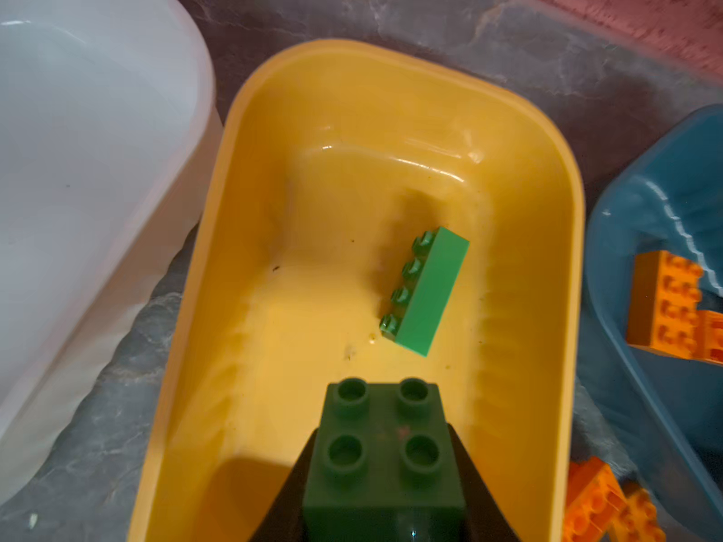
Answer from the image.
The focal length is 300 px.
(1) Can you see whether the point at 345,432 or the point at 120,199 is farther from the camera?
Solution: The point at 120,199
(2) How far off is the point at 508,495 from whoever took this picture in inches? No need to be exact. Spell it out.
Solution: Six inches
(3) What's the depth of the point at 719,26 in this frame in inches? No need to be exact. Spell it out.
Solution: Nine inches
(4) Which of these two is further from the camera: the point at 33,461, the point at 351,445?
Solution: The point at 33,461
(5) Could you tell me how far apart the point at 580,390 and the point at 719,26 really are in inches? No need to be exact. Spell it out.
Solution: Twelve inches
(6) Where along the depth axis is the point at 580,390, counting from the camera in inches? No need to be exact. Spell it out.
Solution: Eight inches
